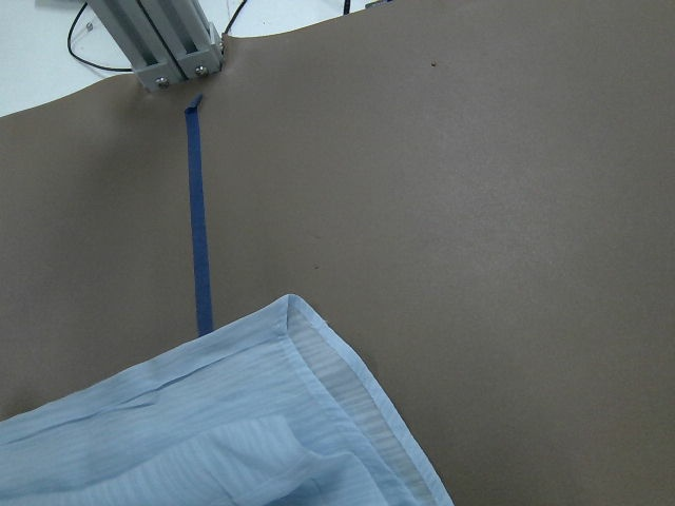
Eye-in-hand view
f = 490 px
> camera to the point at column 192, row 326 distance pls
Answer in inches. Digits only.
11.8
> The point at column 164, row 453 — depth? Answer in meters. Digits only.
0.247
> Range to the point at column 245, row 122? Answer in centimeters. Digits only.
36.4
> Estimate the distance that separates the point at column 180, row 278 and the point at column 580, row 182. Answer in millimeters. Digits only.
256
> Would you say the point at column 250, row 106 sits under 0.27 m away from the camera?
no
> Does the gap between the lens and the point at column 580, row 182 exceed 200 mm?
yes
